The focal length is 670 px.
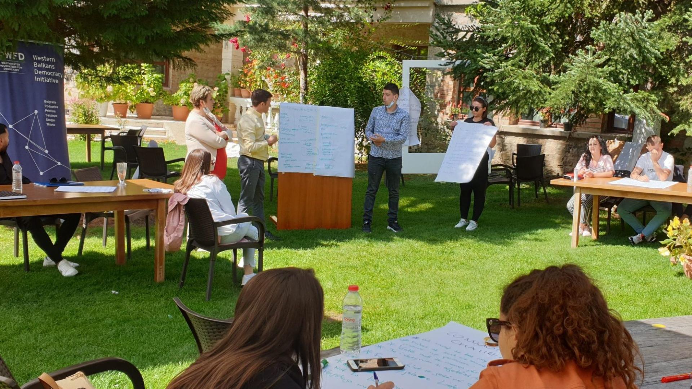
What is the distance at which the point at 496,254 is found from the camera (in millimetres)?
7461

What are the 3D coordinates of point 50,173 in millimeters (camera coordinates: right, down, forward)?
(-3491, -245, 7891)

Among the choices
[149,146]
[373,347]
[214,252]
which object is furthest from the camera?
[149,146]

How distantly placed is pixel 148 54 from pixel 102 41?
67 cm

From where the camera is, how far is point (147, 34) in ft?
24.2

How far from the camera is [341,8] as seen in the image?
14.1 m

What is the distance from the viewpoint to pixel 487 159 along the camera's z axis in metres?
8.80

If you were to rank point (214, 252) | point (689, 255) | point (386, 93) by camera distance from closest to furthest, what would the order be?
1. point (214, 252)
2. point (689, 255)
3. point (386, 93)

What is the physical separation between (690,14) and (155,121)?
1408cm

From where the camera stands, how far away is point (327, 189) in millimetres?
8461

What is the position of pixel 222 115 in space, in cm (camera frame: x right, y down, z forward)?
(-363, -234, 1961)

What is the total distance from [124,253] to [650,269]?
532cm

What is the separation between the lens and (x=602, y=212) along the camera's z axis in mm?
10656

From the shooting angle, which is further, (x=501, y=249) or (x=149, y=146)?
(x=149, y=146)

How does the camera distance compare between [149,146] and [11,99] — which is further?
[149,146]

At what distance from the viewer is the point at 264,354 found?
185cm

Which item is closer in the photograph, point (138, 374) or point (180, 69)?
point (138, 374)

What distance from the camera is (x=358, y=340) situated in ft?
9.43

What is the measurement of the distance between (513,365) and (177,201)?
418 centimetres

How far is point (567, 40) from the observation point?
1012 cm

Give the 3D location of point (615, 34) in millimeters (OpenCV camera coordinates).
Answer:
(3565, -2128, 8836)

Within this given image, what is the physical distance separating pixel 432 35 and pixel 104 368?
8627 millimetres

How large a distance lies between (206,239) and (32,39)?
3.77 metres
